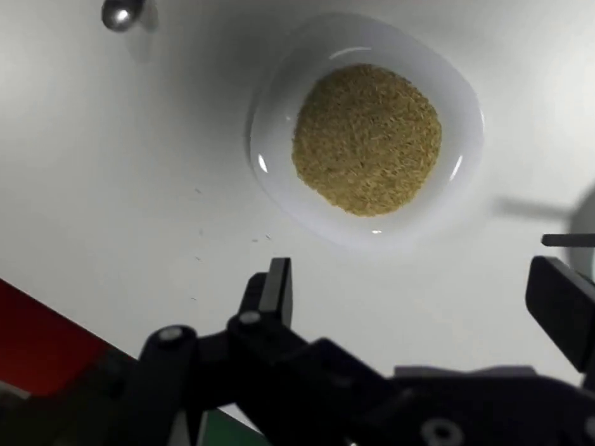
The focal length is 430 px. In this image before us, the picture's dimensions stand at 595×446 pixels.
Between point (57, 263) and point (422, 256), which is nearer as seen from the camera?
point (422, 256)

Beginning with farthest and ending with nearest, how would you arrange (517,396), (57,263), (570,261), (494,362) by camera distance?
(57,263)
(494,362)
(570,261)
(517,396)

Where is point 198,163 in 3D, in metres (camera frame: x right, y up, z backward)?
(-0.116, 0.070, -0.520)

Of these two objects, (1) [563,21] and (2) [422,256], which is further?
(2) [422,256]

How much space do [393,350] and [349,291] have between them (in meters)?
0.096

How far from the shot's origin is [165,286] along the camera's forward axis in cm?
60.6

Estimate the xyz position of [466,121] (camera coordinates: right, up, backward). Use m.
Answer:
(0.162, 0.098, -0.408)

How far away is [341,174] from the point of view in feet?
1.506

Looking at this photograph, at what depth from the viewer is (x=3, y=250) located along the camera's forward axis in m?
0.673

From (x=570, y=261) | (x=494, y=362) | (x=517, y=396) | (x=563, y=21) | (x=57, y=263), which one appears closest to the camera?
(x=517, y=396)

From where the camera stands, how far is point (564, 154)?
39.7 cm

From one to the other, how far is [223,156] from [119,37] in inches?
6.71

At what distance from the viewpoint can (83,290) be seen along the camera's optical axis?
0.656 meters

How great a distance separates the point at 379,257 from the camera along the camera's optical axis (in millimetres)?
494

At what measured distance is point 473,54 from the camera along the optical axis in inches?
15.39

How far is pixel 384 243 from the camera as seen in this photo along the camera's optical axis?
1.589 feet

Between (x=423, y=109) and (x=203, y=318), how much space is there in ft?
1.313

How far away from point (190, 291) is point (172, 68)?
284 millimetres

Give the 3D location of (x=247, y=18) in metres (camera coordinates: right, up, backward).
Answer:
(-0.050, 0.207, -0.443)

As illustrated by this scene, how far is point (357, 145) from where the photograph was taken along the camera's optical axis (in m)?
0.441

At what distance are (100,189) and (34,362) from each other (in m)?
0.688

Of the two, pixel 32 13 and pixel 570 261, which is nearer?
pixel 570 261

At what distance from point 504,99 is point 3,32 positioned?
0.566 metres
